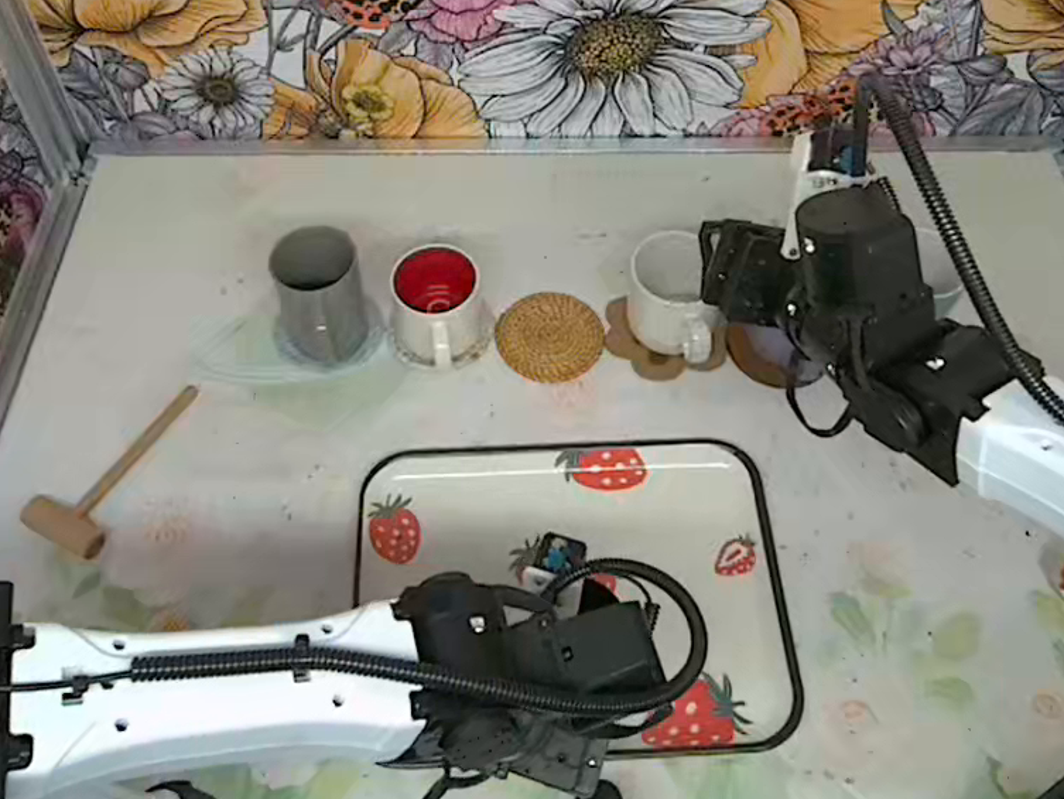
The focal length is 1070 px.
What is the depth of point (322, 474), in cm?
98.1
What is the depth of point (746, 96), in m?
1.246
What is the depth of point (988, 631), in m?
0.879
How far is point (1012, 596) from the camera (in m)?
0.904
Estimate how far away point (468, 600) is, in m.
0.553
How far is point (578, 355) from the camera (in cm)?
105.3
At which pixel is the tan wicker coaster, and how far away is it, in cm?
(551, 338), 107.1 cm
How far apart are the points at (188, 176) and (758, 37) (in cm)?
66.6
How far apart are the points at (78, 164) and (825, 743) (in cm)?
100.3
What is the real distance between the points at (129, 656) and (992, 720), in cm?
68.0
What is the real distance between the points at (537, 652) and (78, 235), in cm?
78.9
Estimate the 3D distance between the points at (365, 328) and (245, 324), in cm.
12.8
